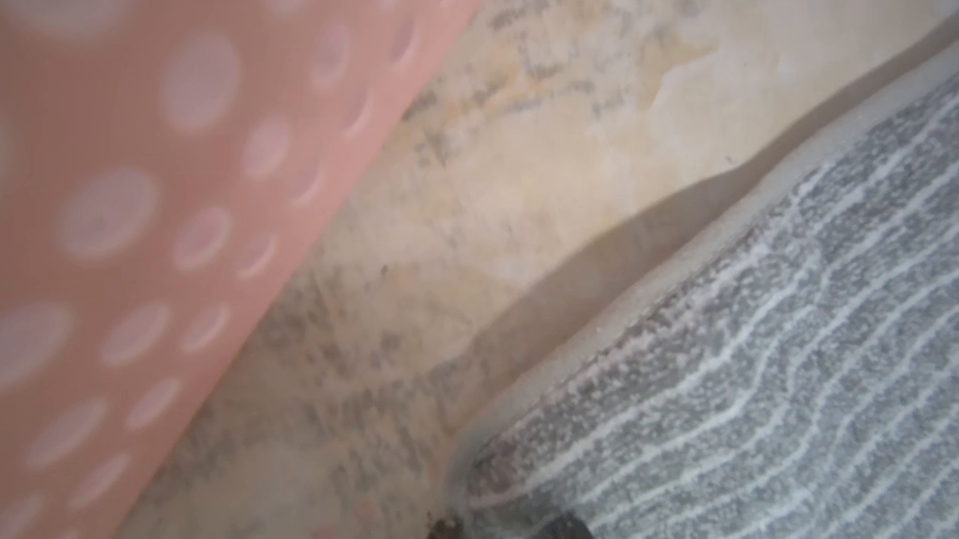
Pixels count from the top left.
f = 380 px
which way in the cam pic up or down so the jaws face the cloth at (826, 396)

Up from the camera's view.

How far is the cloth at (826, 396) laterally from where the fingertips are? Round it.

Close to 9 cm to the right.

